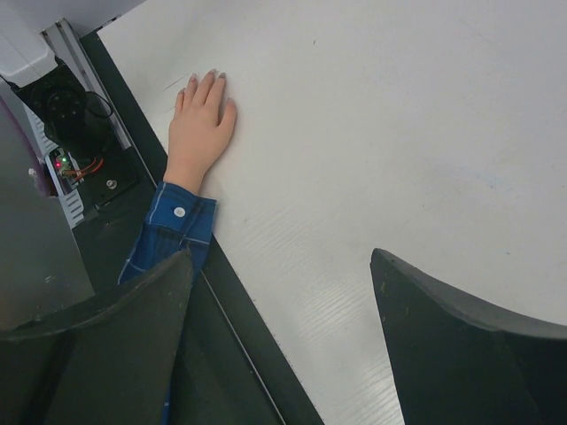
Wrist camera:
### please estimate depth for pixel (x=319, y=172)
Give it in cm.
43.6 centimetres

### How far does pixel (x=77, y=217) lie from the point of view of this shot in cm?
47.7 centimetres

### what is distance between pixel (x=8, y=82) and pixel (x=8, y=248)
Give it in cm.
24.2 centimetres

